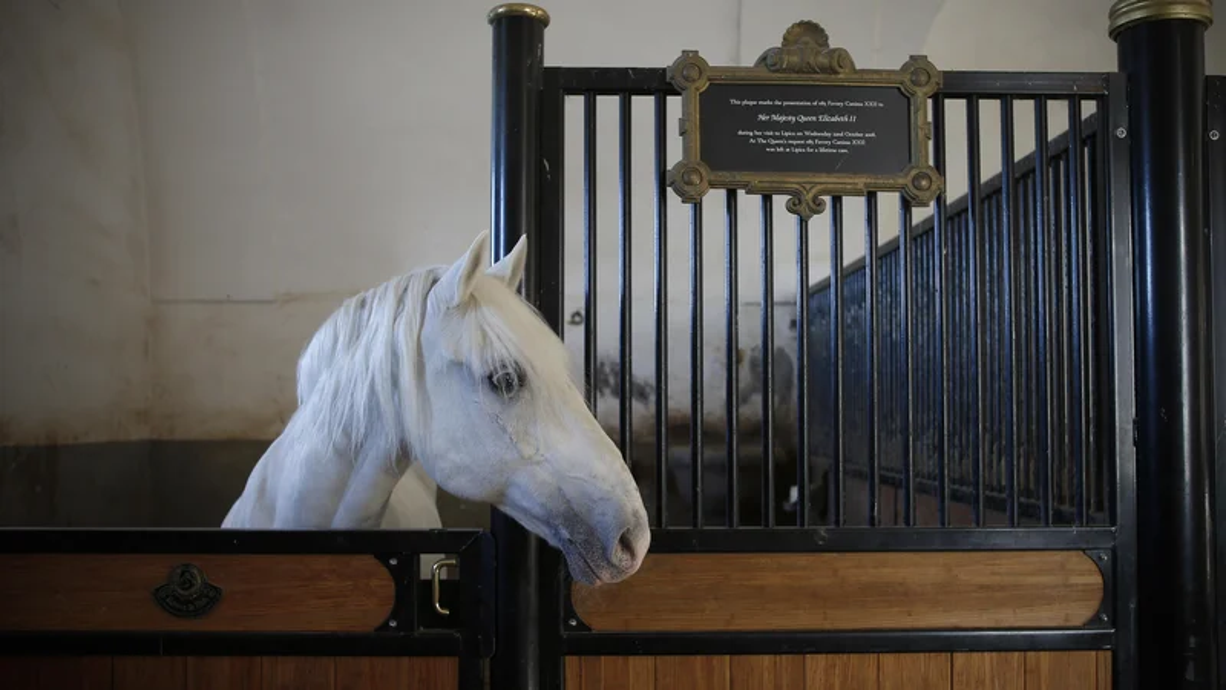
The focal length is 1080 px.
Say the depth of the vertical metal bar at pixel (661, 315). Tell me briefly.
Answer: About 7.0 ft from the camera.
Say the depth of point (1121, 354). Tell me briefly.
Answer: About 7.0 ft from the camera.
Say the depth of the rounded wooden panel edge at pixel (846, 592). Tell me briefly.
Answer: About 6.8 ft from the camera.
